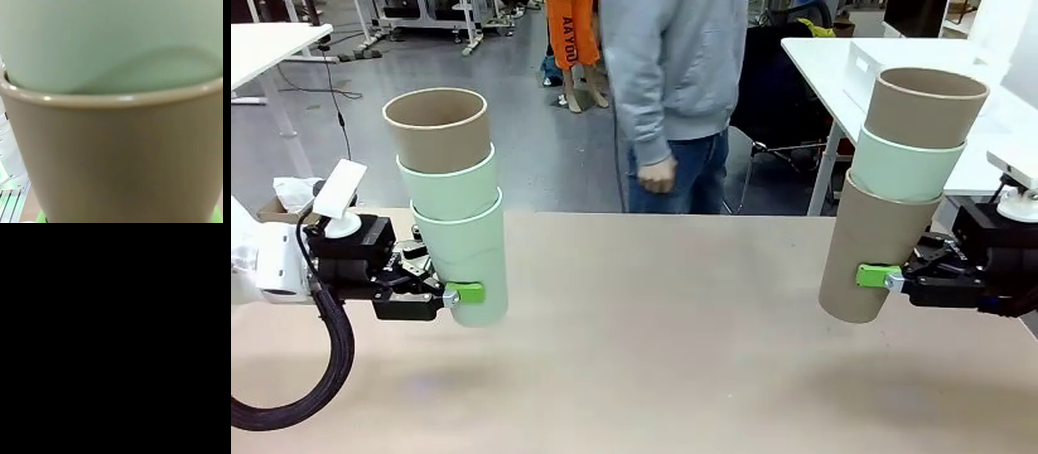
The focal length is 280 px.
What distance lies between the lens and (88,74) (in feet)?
0.204

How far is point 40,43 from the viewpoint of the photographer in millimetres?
61

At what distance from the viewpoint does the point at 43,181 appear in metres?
0.081

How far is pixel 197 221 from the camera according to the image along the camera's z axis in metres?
0.087

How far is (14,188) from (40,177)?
785 millimetres

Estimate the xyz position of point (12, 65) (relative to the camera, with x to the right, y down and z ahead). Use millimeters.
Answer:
(-25, -12, 69)

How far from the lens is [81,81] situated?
63 millimetres

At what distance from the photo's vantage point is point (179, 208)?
0.260ft

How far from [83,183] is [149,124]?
25mm

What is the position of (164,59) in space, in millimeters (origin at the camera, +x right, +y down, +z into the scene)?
(12, -12, 61)

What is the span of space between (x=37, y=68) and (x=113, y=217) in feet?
0.155

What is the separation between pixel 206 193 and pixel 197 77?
1.55 inches

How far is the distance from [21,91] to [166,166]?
0.134 ft

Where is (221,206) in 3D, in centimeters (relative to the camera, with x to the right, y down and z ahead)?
(18.9, 16.2, 43.8)

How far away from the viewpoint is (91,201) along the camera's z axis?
76 millimetres

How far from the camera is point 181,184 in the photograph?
7.4 cm

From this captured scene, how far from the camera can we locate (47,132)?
0.068m

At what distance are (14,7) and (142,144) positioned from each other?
44mm
